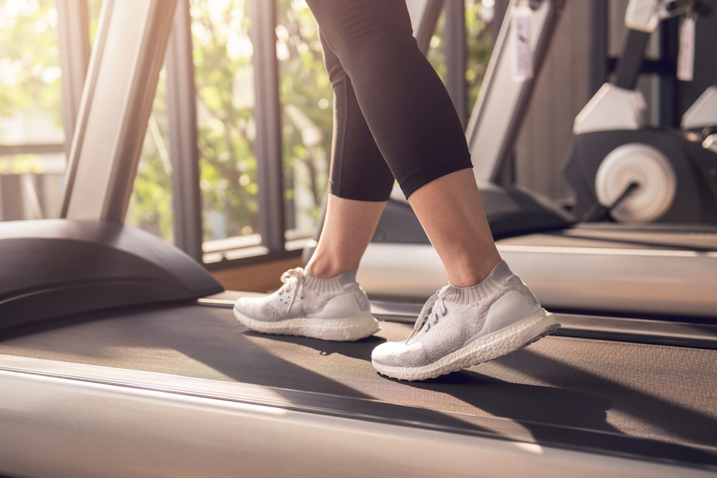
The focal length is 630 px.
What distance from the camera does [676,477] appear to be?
0.57 meters

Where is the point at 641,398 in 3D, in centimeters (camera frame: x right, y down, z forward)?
(35, 20, 77)

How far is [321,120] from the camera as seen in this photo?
346 cm

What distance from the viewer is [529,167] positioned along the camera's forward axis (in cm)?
557

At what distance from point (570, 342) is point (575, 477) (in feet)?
1.73

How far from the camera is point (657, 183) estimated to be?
117 inches

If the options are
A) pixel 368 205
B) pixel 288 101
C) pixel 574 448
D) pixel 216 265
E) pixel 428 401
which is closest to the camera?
pixel 574 448

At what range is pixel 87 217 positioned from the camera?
168 cm

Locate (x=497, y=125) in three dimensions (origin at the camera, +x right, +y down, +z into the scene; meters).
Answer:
(0.60, -0.49, 2.71)

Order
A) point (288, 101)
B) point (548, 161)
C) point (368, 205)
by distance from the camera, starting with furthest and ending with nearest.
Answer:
point (548, 161) → point (288, 101) → point (368, 205)

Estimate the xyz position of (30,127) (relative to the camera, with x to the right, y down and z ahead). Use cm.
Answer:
(-121, -41, 232)

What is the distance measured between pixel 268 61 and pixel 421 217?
236 cm

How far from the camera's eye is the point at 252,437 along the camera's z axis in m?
0.75

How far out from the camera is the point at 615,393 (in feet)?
2.59

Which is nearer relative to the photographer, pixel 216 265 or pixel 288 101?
pixel 216 265

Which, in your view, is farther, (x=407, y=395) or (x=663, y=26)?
(x=663, y=26)

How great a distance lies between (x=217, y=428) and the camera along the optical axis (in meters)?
0.78

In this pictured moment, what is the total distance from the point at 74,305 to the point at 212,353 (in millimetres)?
518

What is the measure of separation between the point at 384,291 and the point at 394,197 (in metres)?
0.37

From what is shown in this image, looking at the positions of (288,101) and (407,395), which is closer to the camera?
(407,395)

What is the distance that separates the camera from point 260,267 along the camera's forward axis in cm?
302

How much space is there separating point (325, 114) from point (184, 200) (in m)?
1.13

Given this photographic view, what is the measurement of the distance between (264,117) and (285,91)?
31 cm
